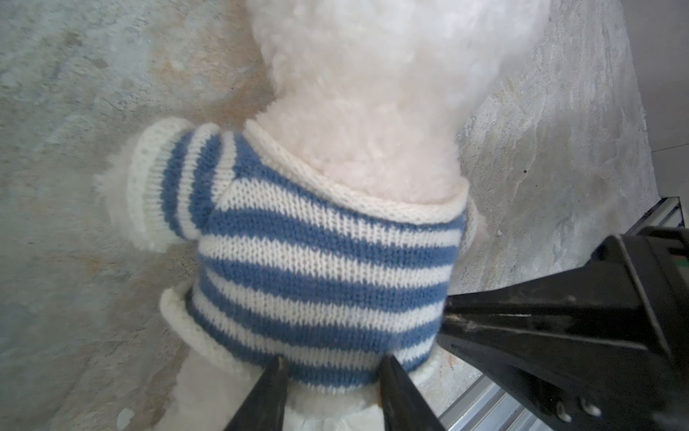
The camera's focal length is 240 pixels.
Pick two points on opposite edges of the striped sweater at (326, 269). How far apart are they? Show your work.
Physical span ≈ 12.3 cm
Endpoints: (130, 213), (443, 303)
Span in pixels = sqrt((443 - 130)^2 + (303 - 213)^2) = 326 px
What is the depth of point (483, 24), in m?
0.088
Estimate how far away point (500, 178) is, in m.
0.240
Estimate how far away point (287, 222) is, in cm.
7.9
